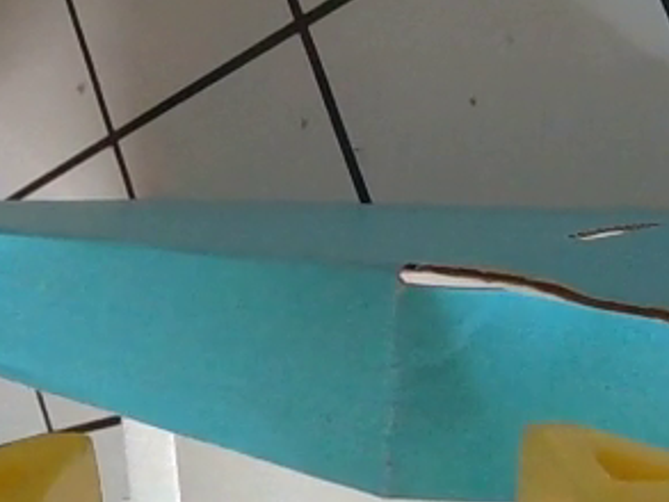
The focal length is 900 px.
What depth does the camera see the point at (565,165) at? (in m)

0.226

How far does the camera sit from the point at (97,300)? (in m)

0.140

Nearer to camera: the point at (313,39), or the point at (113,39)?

point at (313,39)

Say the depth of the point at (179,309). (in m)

0.128

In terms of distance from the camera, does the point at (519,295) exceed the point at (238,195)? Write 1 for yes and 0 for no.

0

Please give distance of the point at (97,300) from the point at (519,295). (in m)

0.067

